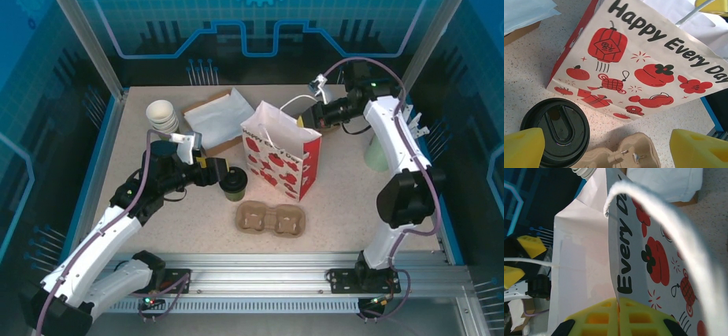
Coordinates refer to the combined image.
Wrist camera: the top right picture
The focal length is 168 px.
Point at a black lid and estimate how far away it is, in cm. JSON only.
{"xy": [555, 131], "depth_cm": 20.1}
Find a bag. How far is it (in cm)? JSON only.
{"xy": [647, 59], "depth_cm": 20.9}
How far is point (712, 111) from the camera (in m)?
0.708
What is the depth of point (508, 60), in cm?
32.4
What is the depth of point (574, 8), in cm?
49.6
